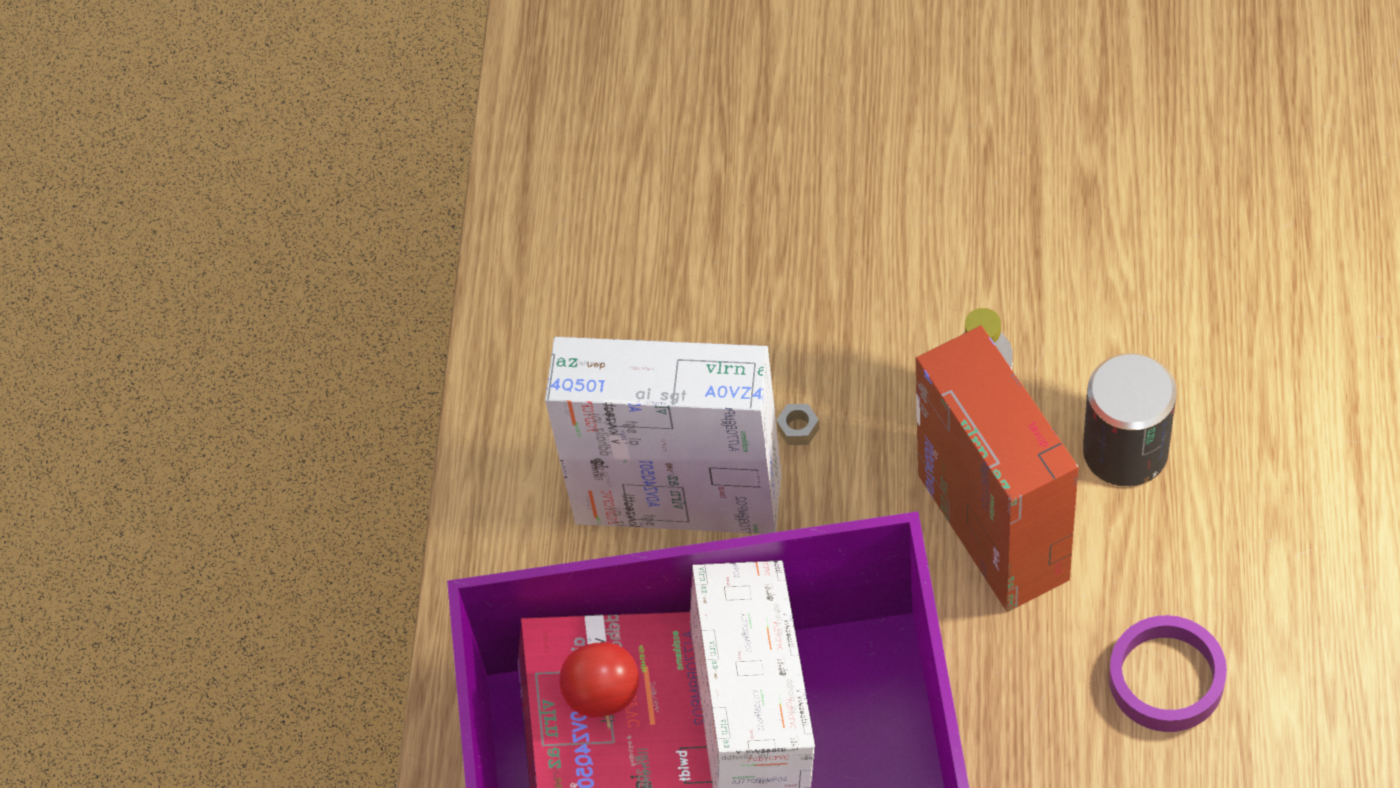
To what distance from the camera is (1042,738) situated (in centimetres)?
238.6

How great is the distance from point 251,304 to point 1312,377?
1678 millimetres

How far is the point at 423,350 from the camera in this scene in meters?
3.73

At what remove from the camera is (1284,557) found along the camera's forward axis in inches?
96.53

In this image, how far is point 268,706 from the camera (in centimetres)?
348.9

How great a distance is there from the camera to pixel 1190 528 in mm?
2472

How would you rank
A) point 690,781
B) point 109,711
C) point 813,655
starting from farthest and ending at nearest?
point 109,711 > point 813,655 > point 690,781

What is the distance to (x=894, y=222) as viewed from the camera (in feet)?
8.70

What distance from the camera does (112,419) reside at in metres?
3.71

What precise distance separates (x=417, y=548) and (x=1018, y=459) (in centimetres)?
143.2

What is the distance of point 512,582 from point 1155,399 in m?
0.56

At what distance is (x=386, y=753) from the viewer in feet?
11.31

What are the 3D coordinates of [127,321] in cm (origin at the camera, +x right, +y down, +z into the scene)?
(-74.8, -9.5, 378.2)

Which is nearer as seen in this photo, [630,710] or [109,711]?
[630,710]

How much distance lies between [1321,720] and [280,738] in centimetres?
149.5

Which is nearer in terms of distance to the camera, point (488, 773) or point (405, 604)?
point (488, 773)

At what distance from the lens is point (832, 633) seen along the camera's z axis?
8.022 feet

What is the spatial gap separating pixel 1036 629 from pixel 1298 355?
0.35 meters

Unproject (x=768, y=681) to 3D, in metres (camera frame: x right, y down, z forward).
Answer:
(0.053, 0.221, 2.225)

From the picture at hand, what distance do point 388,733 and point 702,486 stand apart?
113.9 cm

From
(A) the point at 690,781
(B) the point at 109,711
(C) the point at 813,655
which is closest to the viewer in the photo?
(A) the point at 690,781

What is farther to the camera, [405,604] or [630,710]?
[405,604]

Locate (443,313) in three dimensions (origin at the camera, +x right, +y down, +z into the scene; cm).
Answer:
(-33.2, -10.4, 375.1)
